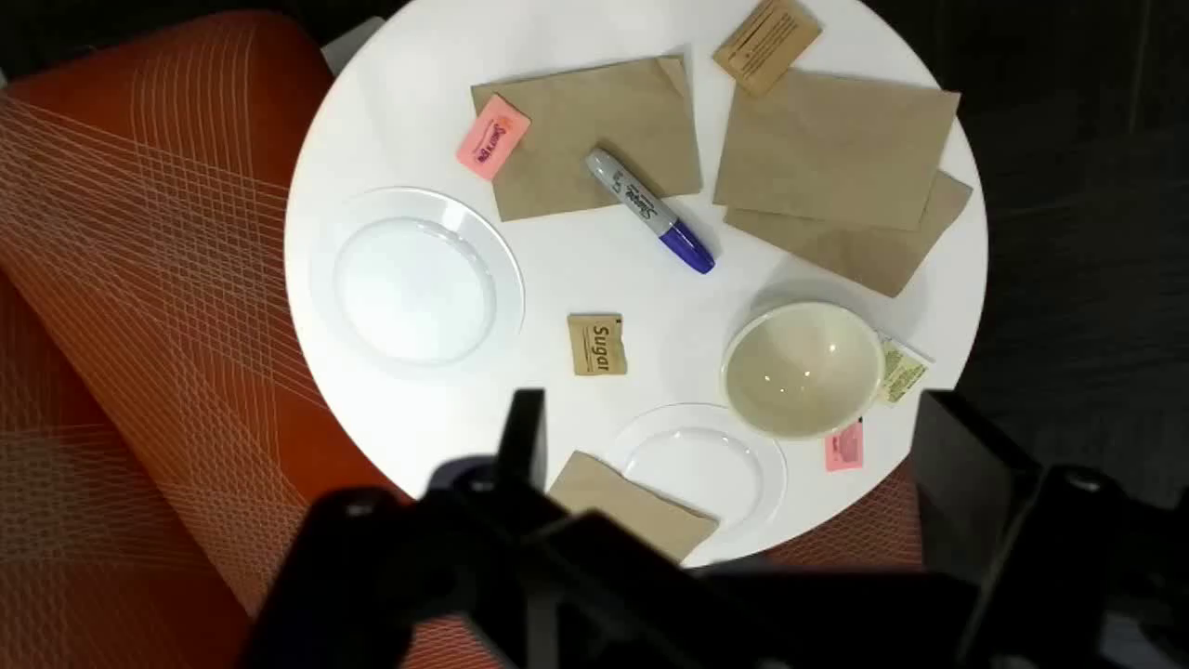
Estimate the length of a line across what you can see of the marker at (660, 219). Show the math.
Real size ≈ 13.7 cm
Edges: (591, 152), (710, 269)
Size in pixels = sqrt((710 - 591)^2 + (269 - 152)^2) = 167 px
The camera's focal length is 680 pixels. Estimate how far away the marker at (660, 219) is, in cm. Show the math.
Depth = focal length * real size / size in pixels = 680 * 13.7 / 167 = 55.8 cm
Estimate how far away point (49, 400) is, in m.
0.974
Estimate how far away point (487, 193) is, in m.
0.555
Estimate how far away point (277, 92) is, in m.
0.831
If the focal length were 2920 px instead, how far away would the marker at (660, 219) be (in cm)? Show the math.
Depth = focal length * real size / size in pixels = 2920 * 13.7 / 167 = 239.5 cm
